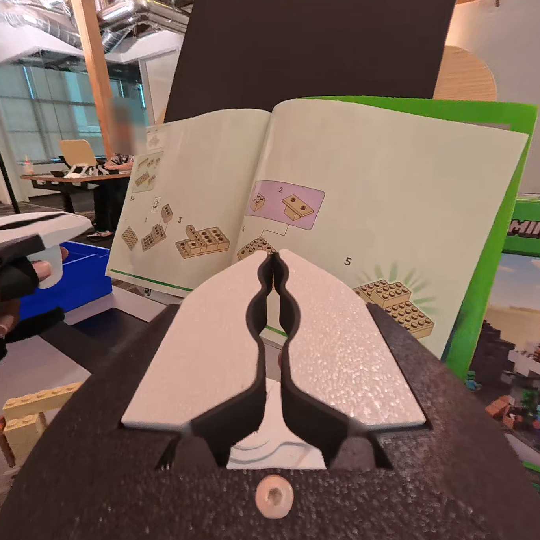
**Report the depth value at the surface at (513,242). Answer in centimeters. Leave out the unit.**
22.7

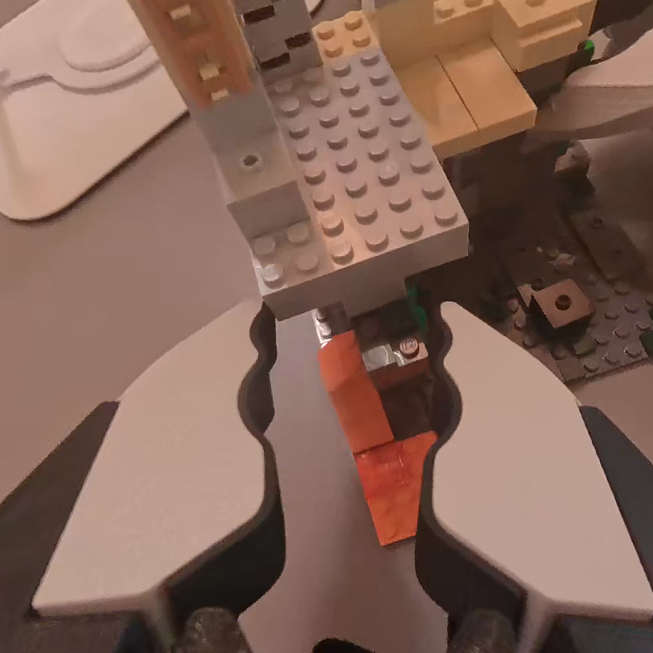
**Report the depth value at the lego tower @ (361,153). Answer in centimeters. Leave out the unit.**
12.9

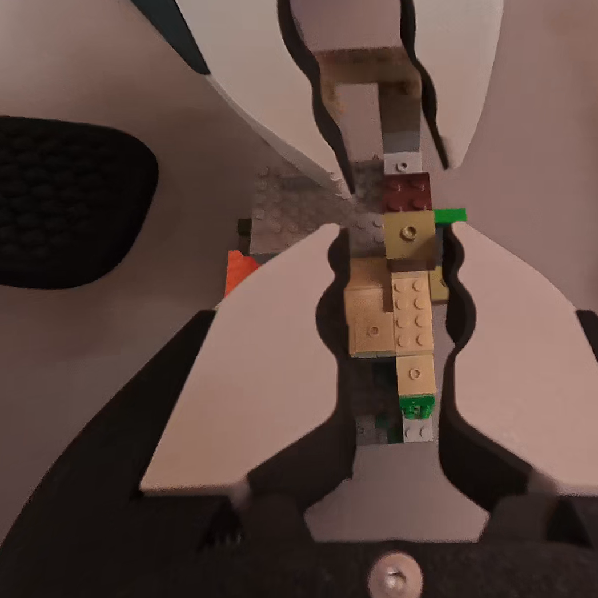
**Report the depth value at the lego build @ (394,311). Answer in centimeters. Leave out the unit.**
19.4

